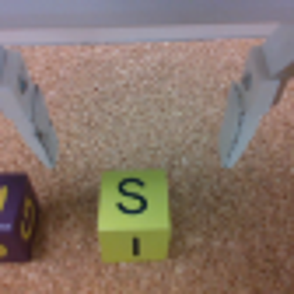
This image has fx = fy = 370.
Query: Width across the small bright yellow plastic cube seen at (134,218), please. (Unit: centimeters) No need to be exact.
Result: 3
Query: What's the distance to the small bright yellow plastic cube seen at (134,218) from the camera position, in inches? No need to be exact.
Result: 7
